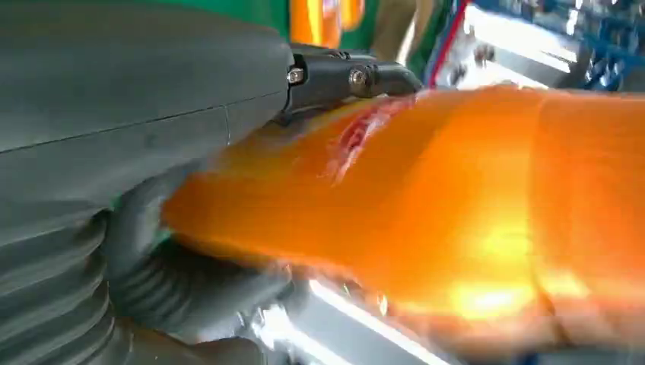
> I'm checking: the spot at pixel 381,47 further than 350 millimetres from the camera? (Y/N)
Y
